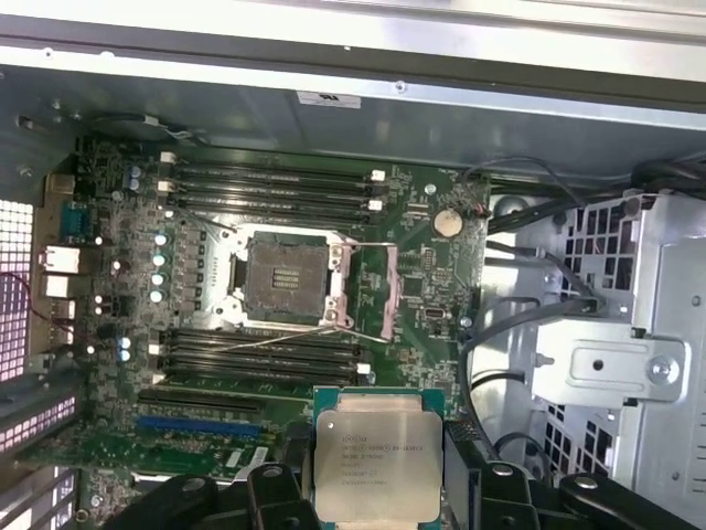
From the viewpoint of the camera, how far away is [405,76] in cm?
17.2

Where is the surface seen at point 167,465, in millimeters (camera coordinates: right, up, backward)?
(-114, -119, -264)

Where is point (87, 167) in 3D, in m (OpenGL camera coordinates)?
(-0.197, 0.077, -0.321)

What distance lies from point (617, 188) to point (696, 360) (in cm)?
12.4

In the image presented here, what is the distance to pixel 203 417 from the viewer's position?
32.8cm

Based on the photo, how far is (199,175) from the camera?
320 millimetres

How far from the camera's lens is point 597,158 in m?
0.265

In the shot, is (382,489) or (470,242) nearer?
(382,489)

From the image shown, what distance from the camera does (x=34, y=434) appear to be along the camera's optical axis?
27.3 cm

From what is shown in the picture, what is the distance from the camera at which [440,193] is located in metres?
0.324

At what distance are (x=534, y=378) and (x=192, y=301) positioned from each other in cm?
23.6

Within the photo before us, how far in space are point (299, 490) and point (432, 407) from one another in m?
0.064

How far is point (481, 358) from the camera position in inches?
13.43

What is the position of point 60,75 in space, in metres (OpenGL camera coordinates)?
(-0.130, 0.086, -0.191)

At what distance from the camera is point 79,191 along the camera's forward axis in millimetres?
313

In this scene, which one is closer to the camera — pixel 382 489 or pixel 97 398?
pixel 382 489

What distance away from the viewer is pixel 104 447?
0.278m

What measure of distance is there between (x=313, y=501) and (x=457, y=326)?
20.9cm

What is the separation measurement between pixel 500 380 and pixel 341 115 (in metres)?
0.235

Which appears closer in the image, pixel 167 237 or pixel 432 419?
pixel 432 419

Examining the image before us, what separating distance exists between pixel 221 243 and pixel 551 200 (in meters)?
0.255

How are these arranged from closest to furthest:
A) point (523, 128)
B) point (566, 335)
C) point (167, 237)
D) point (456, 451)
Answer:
point (456, 451), point (523, 128), point (566, 335), point (167, 237)

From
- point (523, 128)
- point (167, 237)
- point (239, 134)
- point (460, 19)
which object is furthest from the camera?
point (460, 19)
